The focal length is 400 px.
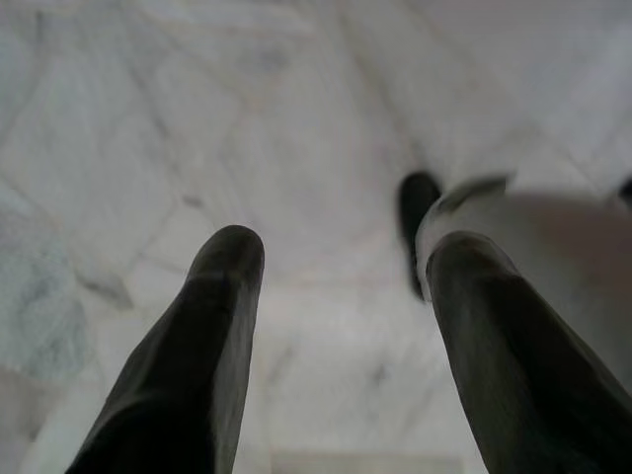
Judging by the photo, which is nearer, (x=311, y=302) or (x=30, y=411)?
(x=311, y=302)

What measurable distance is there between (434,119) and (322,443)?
60.9cm

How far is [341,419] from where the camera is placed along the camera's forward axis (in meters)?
0.731

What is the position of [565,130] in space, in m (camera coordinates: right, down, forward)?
(0.366, -0.152, 0.587)

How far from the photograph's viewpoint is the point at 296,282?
69.7cm

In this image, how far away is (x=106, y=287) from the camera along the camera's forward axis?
751mm

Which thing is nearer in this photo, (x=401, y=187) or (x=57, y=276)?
(x=401, y=187)

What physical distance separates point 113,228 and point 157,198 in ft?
0.363

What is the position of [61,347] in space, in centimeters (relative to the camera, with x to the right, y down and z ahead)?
(-51.8, 23.0, 81.0)

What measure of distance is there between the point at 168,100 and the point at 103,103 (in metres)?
0.124

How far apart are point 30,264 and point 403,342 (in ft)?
2.379

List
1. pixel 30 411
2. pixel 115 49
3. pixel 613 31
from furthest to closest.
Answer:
pixel 30 411
pixel 115 49
pixel 613 31

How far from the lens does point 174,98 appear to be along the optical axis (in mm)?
670

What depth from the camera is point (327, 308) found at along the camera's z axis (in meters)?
0.695

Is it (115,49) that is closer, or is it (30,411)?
(115,49)

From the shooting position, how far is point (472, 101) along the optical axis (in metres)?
0.600

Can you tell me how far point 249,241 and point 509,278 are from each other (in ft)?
0.200

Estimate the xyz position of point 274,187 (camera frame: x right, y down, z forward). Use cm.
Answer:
(-7.2, -7.9, 67.2)

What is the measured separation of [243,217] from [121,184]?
0.231 metres

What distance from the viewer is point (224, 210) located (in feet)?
2.273

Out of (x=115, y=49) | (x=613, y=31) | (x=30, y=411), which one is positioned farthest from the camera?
(x=30, y=411)

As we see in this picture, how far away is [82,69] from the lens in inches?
27.18

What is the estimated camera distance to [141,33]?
2.166ft
